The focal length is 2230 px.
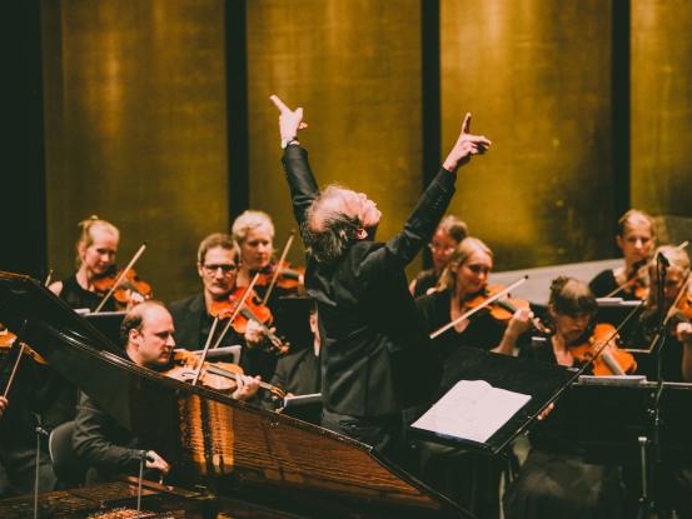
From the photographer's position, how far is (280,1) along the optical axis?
1396 centimetres

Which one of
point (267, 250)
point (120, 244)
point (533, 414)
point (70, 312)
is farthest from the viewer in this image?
point (120, 244)

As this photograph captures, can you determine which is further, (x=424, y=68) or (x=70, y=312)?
(x=424, y=68)

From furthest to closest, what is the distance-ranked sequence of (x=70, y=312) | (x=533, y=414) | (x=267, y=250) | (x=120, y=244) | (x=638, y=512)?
(x=120, y=244), (x=267, y=250), (x=638, y=512), (x=533, y=414), (x=70, y=312)

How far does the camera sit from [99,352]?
519cm

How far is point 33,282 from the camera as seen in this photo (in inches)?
199

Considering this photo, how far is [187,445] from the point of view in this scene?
5575mm

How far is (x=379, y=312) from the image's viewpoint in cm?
659

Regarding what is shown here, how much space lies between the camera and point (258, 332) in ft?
31.8

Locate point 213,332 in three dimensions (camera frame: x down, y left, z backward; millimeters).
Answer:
(291, 532, -8931)

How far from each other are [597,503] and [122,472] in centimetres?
177

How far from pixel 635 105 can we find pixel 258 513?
1037 centimetres

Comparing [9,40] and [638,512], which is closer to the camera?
[638,512]

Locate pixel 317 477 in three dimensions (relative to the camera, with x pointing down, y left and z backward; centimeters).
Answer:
(51, 7, -518)

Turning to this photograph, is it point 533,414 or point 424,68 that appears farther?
point 424,68

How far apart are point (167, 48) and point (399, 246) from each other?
24.4ft

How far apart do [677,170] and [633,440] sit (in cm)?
818

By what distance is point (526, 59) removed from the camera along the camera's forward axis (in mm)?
15052

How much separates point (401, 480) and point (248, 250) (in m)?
6.20

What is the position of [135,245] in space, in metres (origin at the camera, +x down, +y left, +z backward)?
(-0.08, 1.28, -13.55)

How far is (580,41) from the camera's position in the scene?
15.2 metres

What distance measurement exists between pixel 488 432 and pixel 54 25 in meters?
7.27

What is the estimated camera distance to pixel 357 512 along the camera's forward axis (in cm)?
523
